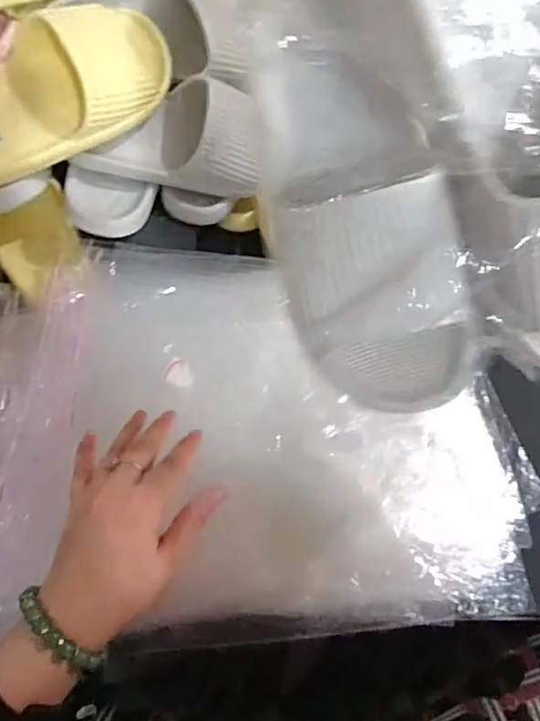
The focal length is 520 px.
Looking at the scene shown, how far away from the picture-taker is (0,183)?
1.696ft

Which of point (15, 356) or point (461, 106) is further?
point (15, 356)

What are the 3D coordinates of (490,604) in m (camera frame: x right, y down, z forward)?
(0.182, 0.201, 0.402)

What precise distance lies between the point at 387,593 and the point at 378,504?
7.2cm

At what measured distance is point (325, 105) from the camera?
0.314m

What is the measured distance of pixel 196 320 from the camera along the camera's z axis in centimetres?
52.6

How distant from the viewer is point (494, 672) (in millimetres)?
520

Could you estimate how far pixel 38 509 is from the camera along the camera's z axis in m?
0.440

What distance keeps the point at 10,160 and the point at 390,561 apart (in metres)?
0.502

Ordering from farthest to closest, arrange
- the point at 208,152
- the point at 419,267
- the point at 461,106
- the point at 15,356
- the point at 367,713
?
1. the point at 367,713
2. the point at 208,152
3. the point at 15,356
4. the point at 419,267
5. the point at 461,106

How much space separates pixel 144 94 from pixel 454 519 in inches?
19.99

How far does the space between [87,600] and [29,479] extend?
16.2cm

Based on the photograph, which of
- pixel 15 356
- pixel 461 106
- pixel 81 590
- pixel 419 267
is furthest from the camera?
pixel 15 356

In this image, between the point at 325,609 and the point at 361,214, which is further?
the point at 325,609

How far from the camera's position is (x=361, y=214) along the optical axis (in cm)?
26.9

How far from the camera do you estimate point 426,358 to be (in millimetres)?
312

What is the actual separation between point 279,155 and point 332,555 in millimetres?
308

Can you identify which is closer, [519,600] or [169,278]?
[519,600]

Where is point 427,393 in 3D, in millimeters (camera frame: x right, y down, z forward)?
(101, 21, 318)

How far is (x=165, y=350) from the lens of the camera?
0.514 metres

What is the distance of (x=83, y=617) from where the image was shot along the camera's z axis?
0.316 m

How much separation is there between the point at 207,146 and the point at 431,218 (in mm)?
362

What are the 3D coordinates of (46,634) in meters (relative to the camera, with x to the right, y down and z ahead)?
(-0.130, 0.161, 0.306)
